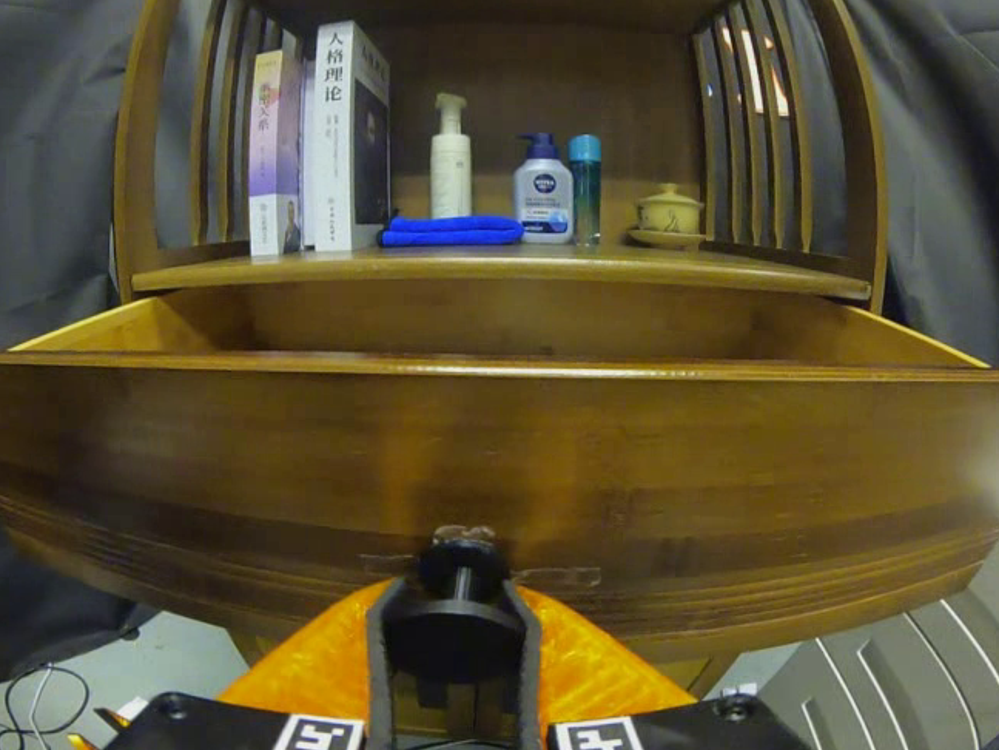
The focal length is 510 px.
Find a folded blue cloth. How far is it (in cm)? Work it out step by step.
Position in the image: (450, 230)
Edges: (382, 233), (521, 229)
Span in pixels = sqrt((521 - 382)^2 + (233 - 229)^2) = 139 px
True span ≈ 13.2 cm
Depth = focal length * true span / span in pixels = 510 * 13.2 / 139 = 48.4 cm
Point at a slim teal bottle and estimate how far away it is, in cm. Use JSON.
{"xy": [585, 190], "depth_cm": 49.3}
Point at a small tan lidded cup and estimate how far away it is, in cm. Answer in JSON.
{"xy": [666, 213], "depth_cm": 47.7}
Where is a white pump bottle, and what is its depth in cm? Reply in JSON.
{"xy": [450, 161], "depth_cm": 48.4}
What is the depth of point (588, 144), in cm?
47.3
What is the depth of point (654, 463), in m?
0.124
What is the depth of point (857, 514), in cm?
12.6
